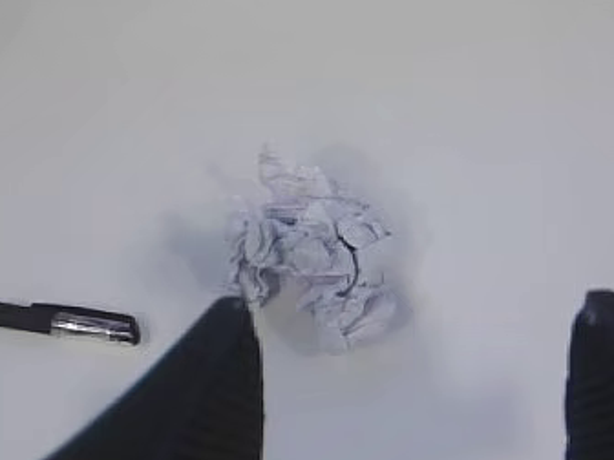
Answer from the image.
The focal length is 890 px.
Next, the distance between the surface at column 200, row 17 and the surface at column 6, row 243.
[A] 2.3 inches
[B] 1.4 inches
[C] 3.6 inches
[D] 5.7 inches
[D]
Please report the distance between the lens and the surface at column 2, row 216.
[A] 17.3 inches
[B] 35.6 inches
[A]
What is the depth value of the surface at column 395, row 183?
[A] 28.4 inches
[B] 49.3 inches
[C] 85.5 inches
[D] 16.4 inches
[D]
Could you estimate how far the surface at column 17, row 435 is from the camera?
[A] 23.8 inches
[B] 15.7 inches
[C] 35.9 inches
[B]
Say how far the surface at column 395, row 183 is from the surface at column 388, row 395.
[A] 8.3 inches
[B] 3.8 inches
[B]
What's the range from the camera to the surface at column 388, row 395?
[A] 15.0 inches
[B] 7.6 inches
[A]
For the log: distance between the surface at column 2, row 216 and the surface at column 17, row 435?
[A] 4.0 inches
[B] 1.8 inches
[A]
